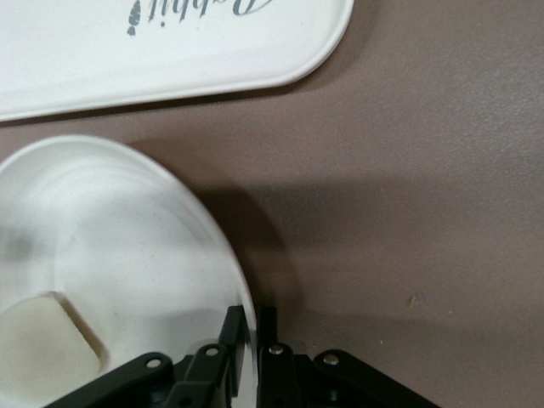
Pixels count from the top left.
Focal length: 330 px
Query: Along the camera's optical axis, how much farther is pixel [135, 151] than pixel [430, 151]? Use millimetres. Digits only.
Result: 36
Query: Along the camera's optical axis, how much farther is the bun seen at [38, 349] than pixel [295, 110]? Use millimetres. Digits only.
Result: 35
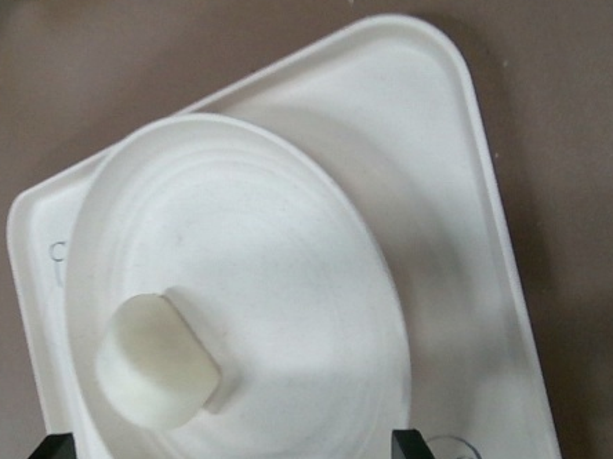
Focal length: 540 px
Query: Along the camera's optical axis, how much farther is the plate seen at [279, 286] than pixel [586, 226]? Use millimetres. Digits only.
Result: 62
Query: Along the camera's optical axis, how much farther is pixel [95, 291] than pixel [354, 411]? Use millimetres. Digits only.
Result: 78
